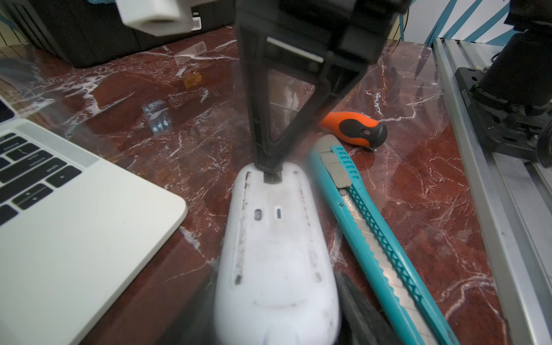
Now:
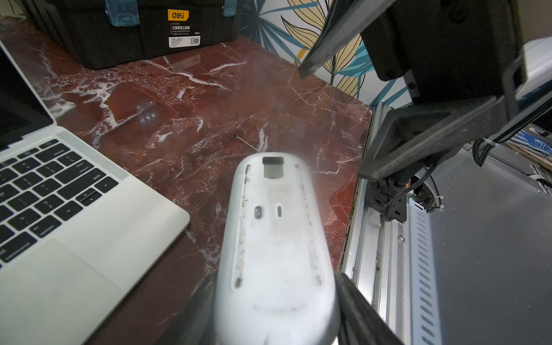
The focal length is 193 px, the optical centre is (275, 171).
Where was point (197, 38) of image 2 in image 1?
[198, 20]
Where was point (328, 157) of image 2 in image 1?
[391, 102]
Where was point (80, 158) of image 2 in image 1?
[37, 149]
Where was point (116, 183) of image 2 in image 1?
[79, 172]
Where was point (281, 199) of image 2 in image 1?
moved
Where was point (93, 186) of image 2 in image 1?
[44, 181]
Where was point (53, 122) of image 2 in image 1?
[14, 115]
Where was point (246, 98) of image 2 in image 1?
hidden
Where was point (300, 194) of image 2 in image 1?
moved
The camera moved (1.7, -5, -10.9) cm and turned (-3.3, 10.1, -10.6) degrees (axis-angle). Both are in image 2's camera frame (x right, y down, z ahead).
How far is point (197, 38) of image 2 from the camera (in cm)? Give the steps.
Match in image 1: (198, 20)
Lens distortion: small, but non-square pixels can throw off triangulation
Depth ≈ 46.3 cm
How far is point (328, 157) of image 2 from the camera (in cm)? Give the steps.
Match in image 1: (391, 102)
Lens distortion: small
Corrected for the turn = (391, 102) rotated by (3.3, -10.1, 10.6) degrees = (361, 114)
Parallax in y = 114 − 157 = -43 px
Pixels from centre = 114 − 171 = -57 px
Depth = (focal length × move down − pixels from centre × move ahead) / parallax = (193 × (-5) − (-57) × (-10.9)) / (-43) = (-965 − 621.3) / (-43) = -1586.3 / (-43) = 36.9 cm
